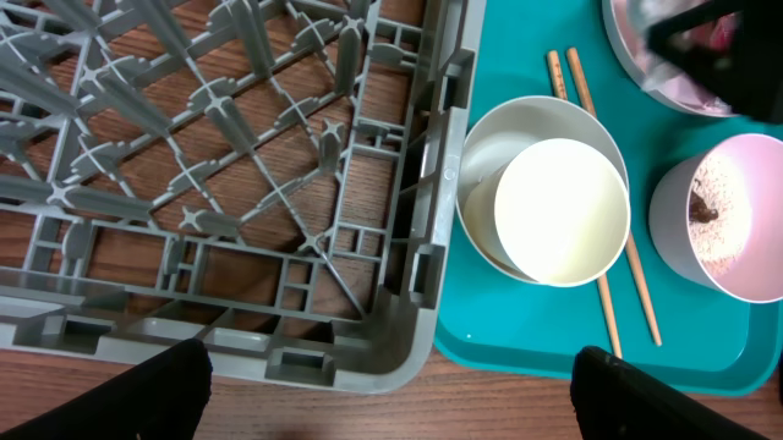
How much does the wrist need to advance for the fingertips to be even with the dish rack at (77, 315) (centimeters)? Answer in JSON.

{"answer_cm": 6.6}

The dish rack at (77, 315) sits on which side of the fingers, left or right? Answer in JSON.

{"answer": "left"}

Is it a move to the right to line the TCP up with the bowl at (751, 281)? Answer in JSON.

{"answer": true}

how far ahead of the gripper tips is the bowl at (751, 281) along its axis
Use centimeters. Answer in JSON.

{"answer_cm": 17.7}

